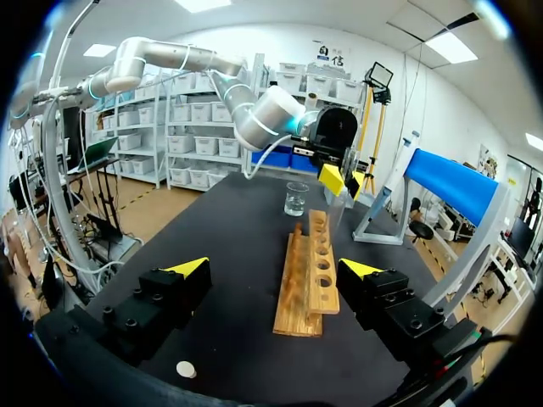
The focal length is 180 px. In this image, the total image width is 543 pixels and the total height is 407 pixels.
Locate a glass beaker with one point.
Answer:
[295, 198]

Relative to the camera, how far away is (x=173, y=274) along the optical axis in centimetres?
7.0

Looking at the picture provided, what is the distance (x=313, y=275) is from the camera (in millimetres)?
207

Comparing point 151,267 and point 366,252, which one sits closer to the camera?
point 151,267

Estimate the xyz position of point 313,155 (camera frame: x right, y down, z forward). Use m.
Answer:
(0.061, -0.069, 0.275)

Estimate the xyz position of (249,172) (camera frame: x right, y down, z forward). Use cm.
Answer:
(-29.2, -30.4, 204.6)

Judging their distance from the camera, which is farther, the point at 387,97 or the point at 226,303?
the point at 387,97

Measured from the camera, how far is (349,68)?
1.786m

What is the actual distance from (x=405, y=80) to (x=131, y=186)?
457.3cm

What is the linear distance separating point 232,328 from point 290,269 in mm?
140

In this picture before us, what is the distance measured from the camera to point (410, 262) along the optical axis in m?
0.344

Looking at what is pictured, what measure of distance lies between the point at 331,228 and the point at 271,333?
6.86 inches

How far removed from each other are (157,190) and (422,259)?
2.858 meters

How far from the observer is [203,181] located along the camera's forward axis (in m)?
2.134

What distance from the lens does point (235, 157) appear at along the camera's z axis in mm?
2055

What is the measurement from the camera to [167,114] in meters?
1.846

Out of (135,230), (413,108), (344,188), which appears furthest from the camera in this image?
(413,108)

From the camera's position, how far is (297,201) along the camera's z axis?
1.633 ft
